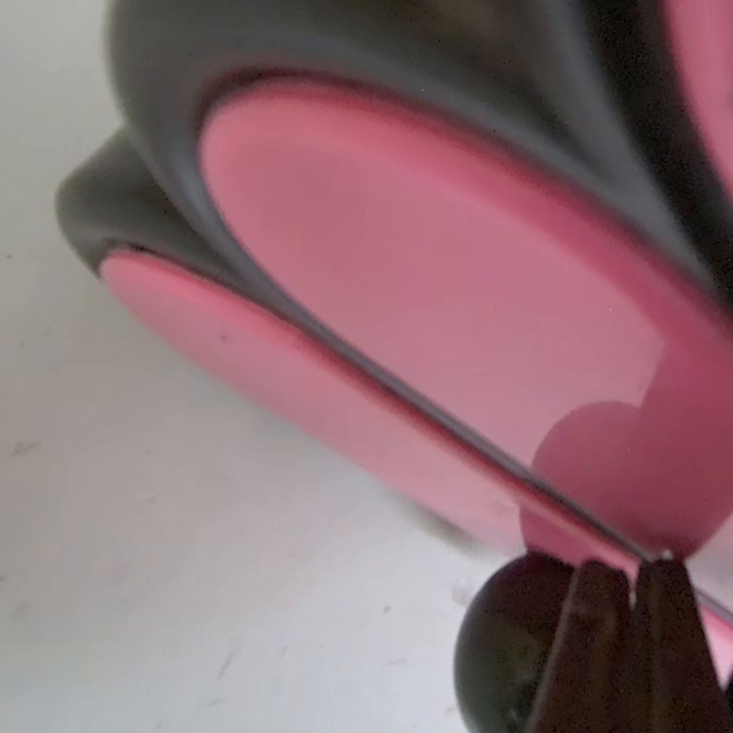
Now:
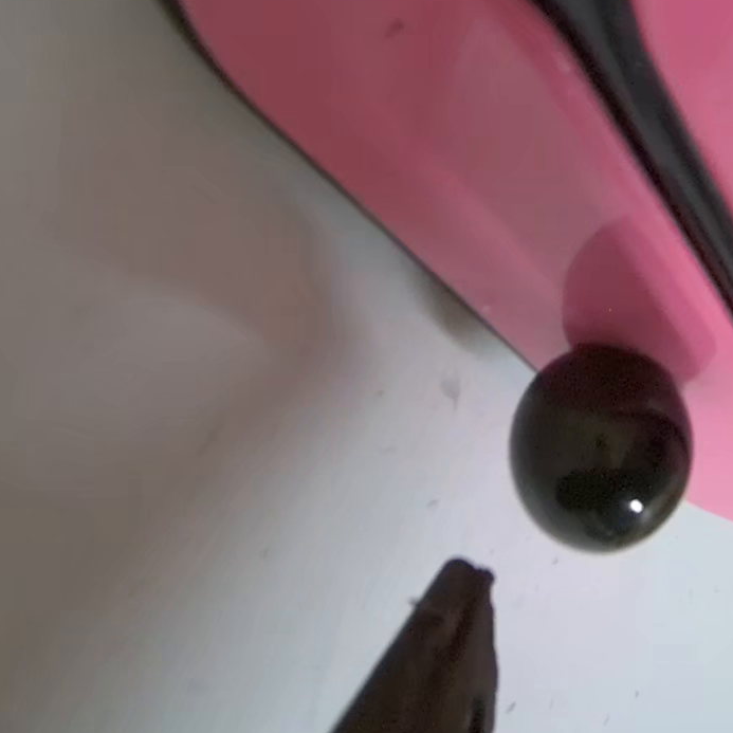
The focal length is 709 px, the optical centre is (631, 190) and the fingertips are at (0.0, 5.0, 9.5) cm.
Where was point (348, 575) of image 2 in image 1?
out of view
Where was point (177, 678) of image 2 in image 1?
out of view
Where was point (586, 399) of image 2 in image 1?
[518, 614]
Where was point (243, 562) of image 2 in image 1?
out of view
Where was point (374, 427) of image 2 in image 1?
[379, 642]
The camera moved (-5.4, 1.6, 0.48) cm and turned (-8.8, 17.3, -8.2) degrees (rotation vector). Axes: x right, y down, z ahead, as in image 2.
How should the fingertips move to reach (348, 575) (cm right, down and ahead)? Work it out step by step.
In image 1: out of view, so can't triangulate
Depth by eye ≈ 11.4 cm
Right of the camera ≈ -4.6 cm
Down from the camera ≈ 5.8 cm
From the fingertips = (right, down, depth) − fingertips = (-4.6, 5.8, 11.4) − (0.0, 5.0, 9.5) = (-4.6, 0.8, 1.9) cm
Would closing now pinch that exact spot? maybe
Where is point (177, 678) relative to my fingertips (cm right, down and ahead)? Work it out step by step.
In image 1: out of view, so can't triangulate
Depth by eye ≈ 9.2 cm
Right of the camera ≈ -5.9 cm
Down from the camera ≈ 6.0 cm
From the fingertips = (right, down, depth) − fingertips = (-5.9, 6.0, 9.2) − (0.0, 5.0, 9.5) = (-5.9, 1.0, -0.3) cm
Would closing now pinch that exact spot? no
